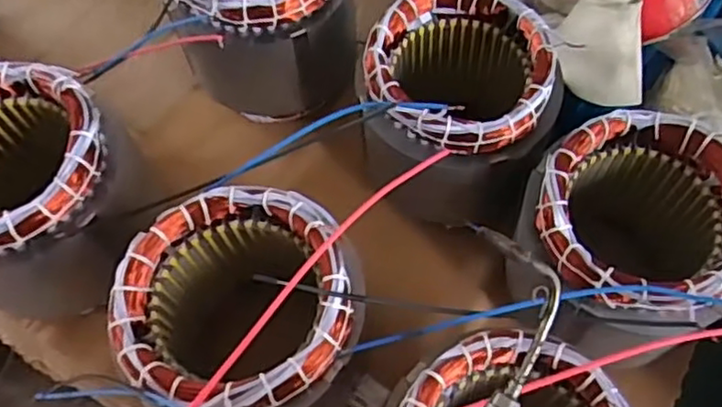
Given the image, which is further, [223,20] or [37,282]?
[37,282]

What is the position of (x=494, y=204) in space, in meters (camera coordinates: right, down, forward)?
(0.114, 0.001, 0.554)

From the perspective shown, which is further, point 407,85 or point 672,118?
point 407,85

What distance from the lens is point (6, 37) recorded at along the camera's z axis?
708 mm

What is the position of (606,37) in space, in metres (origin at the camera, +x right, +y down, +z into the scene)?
(0.197, -0.134, 0.508)

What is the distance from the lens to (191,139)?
2.089 ft

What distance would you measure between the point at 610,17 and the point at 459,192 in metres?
0.190

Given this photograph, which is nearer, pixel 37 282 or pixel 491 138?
pixel 491 138

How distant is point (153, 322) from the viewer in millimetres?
429

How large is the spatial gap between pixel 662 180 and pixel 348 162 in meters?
0.276

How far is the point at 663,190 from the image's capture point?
1.575ft

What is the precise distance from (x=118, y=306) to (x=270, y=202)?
0.349 ft

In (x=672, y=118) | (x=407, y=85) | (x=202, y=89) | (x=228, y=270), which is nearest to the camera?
(x=672, y=118)

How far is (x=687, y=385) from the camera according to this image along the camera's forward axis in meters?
0.514

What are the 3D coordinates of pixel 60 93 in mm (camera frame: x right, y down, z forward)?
(-207, -77, 477)

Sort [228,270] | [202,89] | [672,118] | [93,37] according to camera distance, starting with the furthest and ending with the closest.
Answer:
[93,37] > [202,89] > [228,270] > [672,118]

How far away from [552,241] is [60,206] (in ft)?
1.044

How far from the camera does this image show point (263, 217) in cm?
45.3

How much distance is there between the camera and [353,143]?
60.9 cm

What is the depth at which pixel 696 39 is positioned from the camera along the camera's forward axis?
1.808ft

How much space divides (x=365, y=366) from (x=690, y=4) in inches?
16.31

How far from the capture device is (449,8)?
509 millimetres

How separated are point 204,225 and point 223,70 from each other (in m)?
0.241
